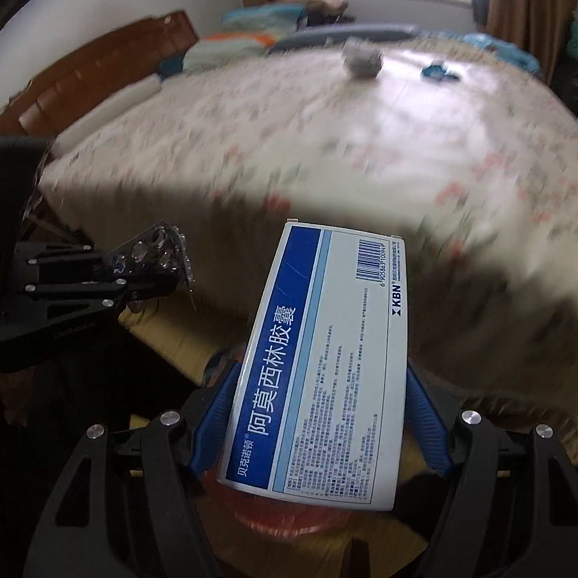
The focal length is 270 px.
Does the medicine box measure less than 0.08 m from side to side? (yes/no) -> yes
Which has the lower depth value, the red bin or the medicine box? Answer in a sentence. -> The medicine box is nearer the lens.
